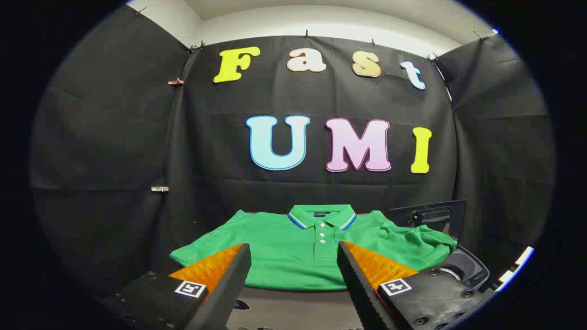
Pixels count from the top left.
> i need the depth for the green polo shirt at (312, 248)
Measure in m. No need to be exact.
approx. 0.27 m
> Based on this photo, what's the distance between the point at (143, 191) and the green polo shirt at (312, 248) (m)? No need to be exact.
approx. 0.96 m
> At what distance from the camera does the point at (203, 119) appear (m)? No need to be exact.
approx. 0.93 m
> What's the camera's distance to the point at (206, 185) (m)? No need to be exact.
approx. 0.95 m
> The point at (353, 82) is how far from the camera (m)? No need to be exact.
approx. 0.92 m
